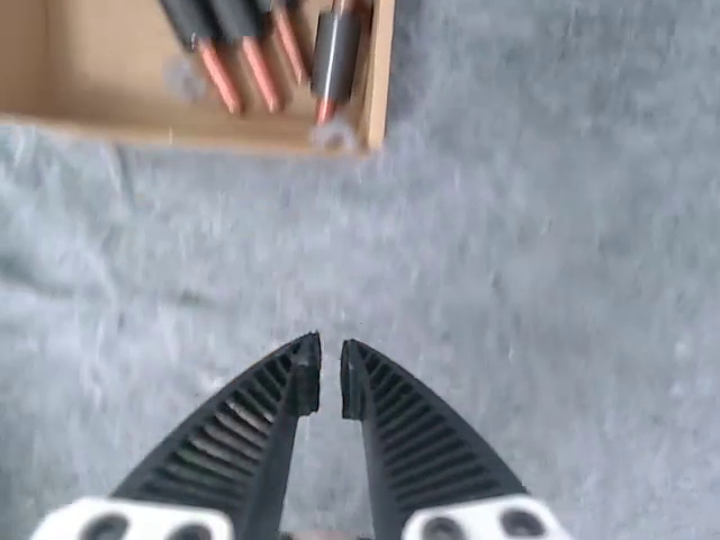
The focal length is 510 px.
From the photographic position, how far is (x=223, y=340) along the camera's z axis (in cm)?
25.8

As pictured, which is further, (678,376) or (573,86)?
(678,376)

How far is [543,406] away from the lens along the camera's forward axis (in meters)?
0.263

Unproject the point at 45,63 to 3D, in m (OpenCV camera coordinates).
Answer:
(-0.147, -0.093, 0.228)

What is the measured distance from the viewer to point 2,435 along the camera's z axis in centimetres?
26.7

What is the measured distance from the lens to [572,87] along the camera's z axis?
235mm

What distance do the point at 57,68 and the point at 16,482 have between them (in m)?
0.217

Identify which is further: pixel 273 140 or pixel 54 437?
pixel 54 437

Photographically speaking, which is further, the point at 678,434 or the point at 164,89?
the point at 678,434

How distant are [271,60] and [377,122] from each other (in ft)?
0.211

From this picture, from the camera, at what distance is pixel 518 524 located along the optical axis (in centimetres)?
7.5

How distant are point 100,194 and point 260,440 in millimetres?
200

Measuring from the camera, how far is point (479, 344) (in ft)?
0.840

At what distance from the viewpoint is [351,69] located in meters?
0.223

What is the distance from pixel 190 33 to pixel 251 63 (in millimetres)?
27

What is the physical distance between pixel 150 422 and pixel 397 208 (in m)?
0.170

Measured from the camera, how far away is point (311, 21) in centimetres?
23.1

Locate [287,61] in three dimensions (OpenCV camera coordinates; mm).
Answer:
(-38, -95, 231)

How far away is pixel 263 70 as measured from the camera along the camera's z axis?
0.226 m

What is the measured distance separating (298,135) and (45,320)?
15.8 centimetres

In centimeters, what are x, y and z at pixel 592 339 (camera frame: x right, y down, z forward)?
(11.0, 3.4, 25.4)
